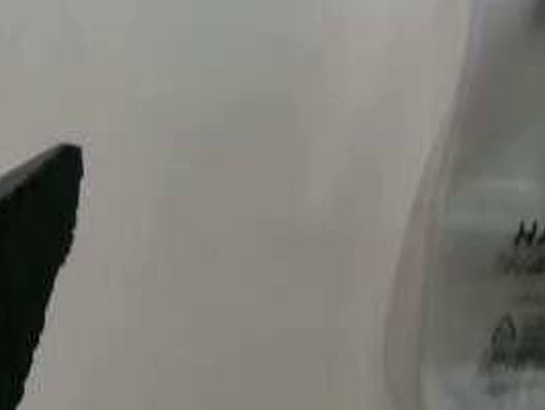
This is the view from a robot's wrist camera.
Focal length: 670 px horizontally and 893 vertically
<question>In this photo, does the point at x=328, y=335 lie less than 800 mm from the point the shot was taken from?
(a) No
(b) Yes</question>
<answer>(b)</answer>
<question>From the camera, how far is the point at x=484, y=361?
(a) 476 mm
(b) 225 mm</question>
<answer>(a)</answer>
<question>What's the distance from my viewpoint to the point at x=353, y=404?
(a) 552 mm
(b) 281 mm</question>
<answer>(a)</answer>
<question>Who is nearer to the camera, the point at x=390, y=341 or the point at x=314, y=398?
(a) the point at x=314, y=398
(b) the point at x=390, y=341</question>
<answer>(b)</answer>
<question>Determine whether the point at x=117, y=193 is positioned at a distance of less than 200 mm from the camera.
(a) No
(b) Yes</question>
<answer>(a)</answer>
